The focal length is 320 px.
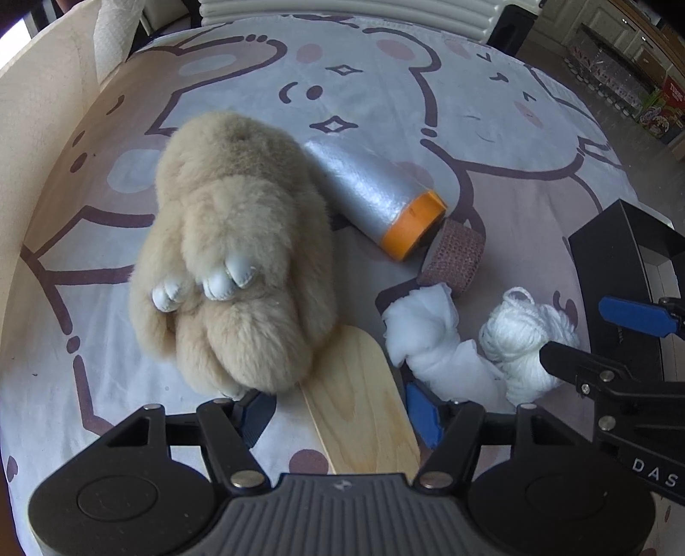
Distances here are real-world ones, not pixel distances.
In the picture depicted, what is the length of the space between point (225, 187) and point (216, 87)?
219mm

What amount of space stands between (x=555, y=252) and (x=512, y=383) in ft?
0.43

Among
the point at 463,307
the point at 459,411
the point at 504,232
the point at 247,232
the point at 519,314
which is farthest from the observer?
the point at 504,232

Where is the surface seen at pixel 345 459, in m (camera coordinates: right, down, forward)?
(0.002, 0.072, 0.143)

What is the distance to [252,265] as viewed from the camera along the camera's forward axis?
0.12 m

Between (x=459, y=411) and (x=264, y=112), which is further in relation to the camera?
(x=264, y=112)

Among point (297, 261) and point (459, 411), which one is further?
point (297, 261)

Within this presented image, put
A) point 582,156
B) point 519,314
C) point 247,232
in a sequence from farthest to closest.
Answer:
point 582,156, point 519,314, point 247,232

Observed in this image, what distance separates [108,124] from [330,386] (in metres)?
0.34

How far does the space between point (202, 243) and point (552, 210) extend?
28.0 cm

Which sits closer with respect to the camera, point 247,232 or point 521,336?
point 247,232

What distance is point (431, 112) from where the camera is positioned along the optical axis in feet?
0.82

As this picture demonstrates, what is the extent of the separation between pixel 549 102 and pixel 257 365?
0.49m

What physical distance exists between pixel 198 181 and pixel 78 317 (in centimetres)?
14.5

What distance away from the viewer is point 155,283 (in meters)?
0.12

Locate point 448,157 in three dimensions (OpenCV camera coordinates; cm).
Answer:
(8.9, -12.8, 23.2)

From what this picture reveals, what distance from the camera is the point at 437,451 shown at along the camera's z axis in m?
0.07

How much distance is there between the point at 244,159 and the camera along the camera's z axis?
4.95 inches

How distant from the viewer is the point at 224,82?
0.788ft

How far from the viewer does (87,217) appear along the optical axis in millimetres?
190

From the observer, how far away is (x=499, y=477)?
0.185ft

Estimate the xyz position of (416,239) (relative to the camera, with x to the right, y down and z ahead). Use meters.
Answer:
(0.040, -0.038, 0.165)

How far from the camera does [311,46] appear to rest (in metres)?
0.27
